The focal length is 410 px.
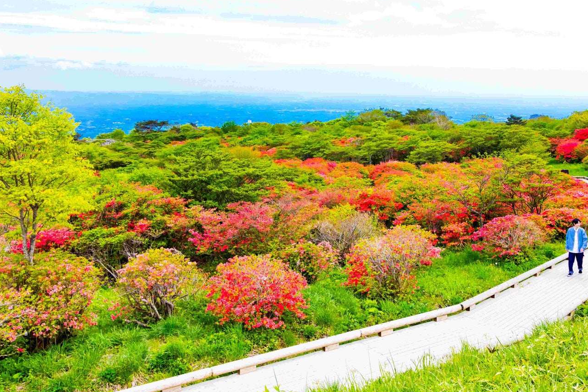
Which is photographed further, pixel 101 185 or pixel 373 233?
pixel 101 185

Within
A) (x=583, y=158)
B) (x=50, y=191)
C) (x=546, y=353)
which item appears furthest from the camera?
(x=583, y=158)

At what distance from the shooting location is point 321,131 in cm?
4495

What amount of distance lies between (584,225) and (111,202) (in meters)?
15.7

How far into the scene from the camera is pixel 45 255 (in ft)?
34.3

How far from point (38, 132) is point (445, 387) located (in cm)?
1285

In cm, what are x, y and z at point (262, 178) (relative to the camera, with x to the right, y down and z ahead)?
(-118, -77, 1695)

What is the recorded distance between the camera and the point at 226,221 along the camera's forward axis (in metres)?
13.1

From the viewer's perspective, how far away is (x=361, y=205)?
55.0 ft

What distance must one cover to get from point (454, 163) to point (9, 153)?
25437mm

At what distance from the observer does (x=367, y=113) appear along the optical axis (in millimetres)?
71270

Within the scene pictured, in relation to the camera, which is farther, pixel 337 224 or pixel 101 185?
pixel 101 185

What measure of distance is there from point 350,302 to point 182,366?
12.2ft

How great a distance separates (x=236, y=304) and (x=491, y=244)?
7.83 meters

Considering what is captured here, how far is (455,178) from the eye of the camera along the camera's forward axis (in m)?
15.3

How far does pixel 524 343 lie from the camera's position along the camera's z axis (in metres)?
5.26

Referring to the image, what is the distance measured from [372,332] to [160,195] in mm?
10272

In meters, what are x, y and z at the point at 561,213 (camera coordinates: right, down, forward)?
(9.05, 0.62, 12.75)

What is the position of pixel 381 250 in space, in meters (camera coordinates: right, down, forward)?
(2.10, 1.26, 9.51)

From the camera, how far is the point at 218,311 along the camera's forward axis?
817 cm

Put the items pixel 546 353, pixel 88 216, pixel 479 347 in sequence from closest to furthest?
pixel 546 353
pixel 479 347
pixel 88 216

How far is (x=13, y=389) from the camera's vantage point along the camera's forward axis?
21.9ft

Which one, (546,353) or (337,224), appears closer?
(546,353)
